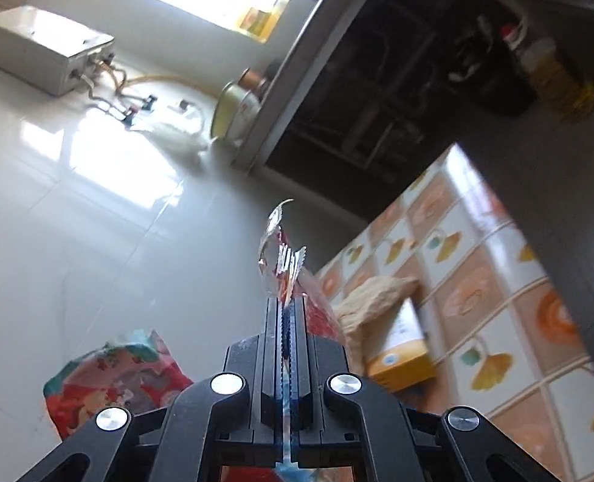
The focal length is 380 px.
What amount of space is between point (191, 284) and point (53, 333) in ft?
1.228

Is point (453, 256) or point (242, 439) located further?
point (453, 256)

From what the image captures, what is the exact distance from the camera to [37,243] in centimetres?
73.6

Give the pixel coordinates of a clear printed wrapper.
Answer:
[284, 255]

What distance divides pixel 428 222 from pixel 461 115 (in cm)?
118.8

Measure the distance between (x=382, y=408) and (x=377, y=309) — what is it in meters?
0.390

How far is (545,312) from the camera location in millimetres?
273

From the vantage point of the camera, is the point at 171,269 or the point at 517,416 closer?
the point at 517,416

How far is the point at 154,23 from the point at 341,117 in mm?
1049

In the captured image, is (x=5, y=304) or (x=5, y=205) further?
(x=5, y=205)

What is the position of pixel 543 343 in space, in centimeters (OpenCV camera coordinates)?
(20.7, 8.9, 25.6)

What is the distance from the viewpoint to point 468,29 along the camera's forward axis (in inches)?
42.91

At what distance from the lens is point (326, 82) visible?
1.233 m

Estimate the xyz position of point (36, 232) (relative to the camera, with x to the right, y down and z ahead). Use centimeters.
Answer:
(-63.3, -1.2, 75.2)

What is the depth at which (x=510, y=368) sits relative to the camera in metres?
0.274

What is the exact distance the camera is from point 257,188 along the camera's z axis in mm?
1347

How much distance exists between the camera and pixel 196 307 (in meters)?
0.875

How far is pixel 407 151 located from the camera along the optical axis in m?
1.702
